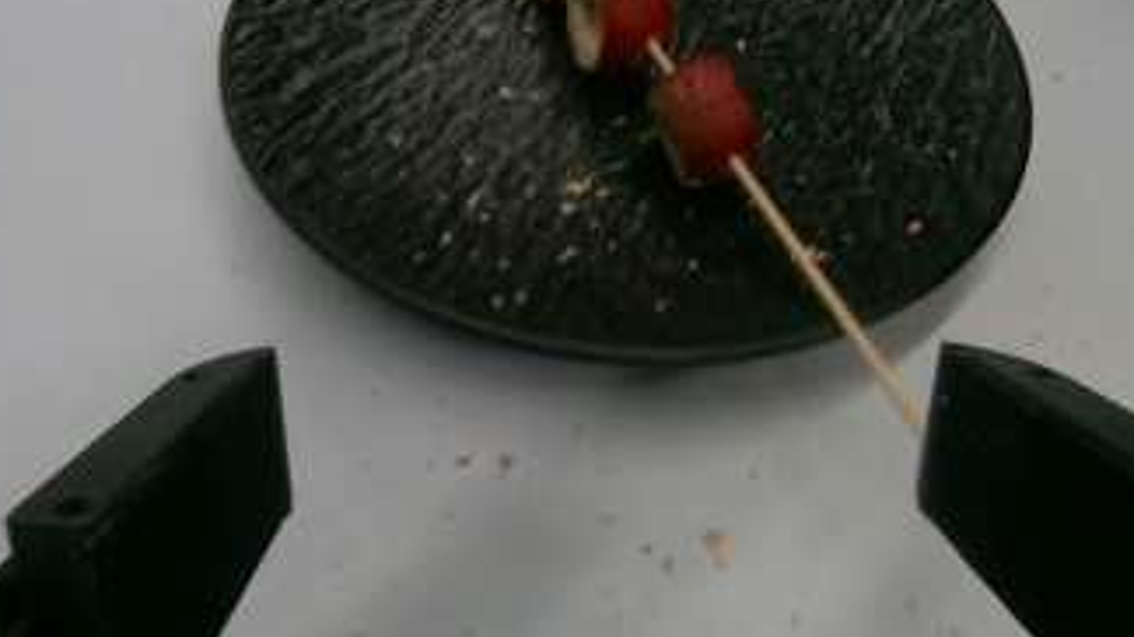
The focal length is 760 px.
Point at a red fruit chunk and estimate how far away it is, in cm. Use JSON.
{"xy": [701, 110], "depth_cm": 17.1}
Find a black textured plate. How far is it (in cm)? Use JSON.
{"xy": [460, 166], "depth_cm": 18.6}
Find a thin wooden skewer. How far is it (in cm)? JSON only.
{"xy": [897, 393], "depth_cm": 15.8}
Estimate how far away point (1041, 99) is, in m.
0.22
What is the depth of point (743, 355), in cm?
14.9
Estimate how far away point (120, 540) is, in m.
0.06
